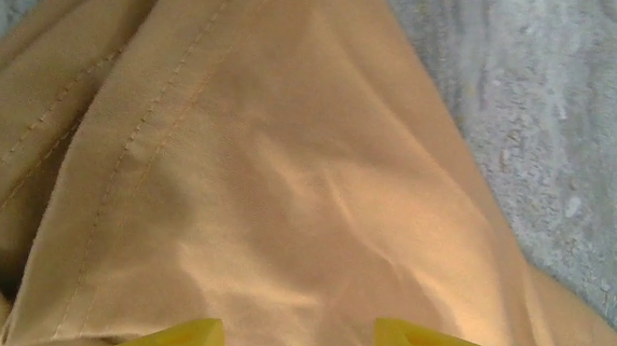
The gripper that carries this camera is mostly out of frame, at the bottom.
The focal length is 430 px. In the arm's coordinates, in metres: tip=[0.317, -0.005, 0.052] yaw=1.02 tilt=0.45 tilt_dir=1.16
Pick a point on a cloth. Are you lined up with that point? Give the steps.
Cloth: pixel (211, 133)
Going straight down, the gripper lands at: (248, 267)
Error right in the picture ≈ -0.007 m
Error up in the picture ≈ 0.040 m
Picture right, in the arm's axes = (cos(yaw), sin(yaw)) = (cos(1.02), sin(1.02)) = (0.523, 0.852)
Picture up, in the arm's axes = (-sin(yaw), cos(yaw)) = (-0.852, 0.523)
Move = error right × picture right + error up × picture up = -0.007 × (0.523, 0.852) + 0.040 × (-0.852, 0.523) = (-0.038, 0.015) m
New position = tip + move = (0.317, -0.005) + (-0.038, 0.015) = (0.279, 0.010) m
Distance to move = √((-0.038)² + 0.015²) = 0.041 m
Lined up (within 0.02 m)? 0.041 ≥ 0.02, so no
